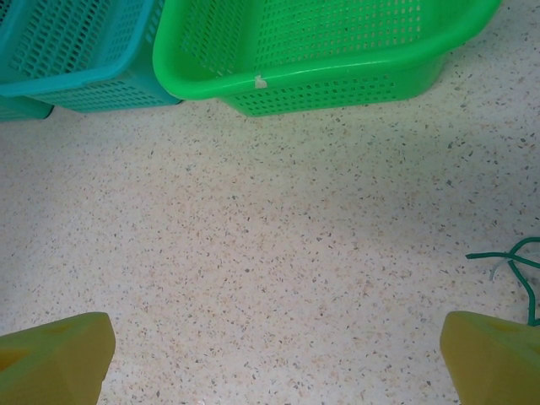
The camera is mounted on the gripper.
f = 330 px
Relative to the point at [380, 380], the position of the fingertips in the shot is higher.
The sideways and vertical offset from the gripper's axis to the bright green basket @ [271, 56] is 0.3 cm left and 5.9 cm up.
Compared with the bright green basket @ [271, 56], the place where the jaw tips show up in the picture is lower.
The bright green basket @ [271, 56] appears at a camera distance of 35.6 cm.
